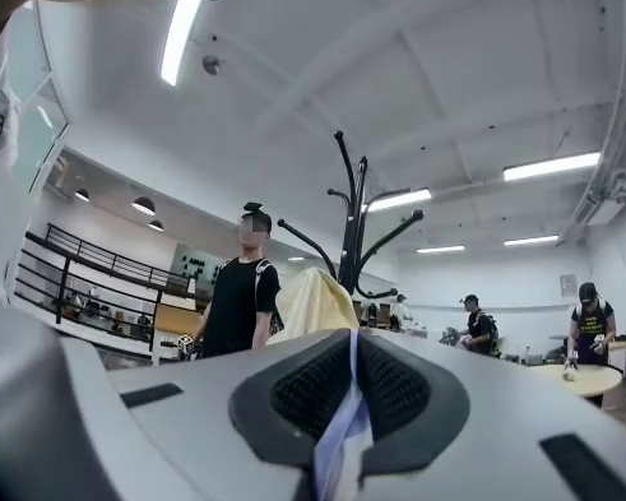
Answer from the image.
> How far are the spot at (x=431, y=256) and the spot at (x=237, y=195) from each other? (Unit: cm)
roughly 534.9 cm
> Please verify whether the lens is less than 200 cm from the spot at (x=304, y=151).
No
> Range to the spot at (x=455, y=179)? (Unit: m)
About 2.587 m from the camera.
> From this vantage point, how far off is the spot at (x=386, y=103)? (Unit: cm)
That's 195.6 cm.
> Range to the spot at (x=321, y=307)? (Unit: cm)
Approximately 33.6 cm.
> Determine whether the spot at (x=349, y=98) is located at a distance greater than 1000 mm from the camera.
Yes
